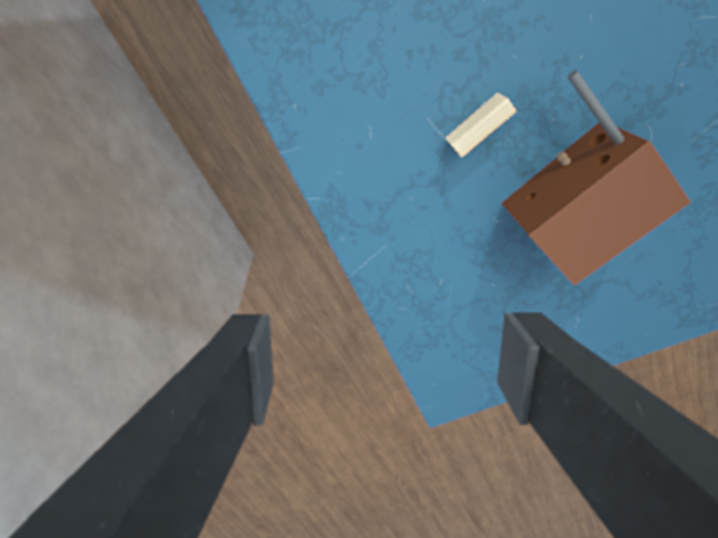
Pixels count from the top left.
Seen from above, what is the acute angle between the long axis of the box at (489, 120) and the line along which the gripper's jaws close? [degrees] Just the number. 42
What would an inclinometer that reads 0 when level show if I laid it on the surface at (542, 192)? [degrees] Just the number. 89
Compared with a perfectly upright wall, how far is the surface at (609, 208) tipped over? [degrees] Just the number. 90
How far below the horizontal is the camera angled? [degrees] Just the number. 60
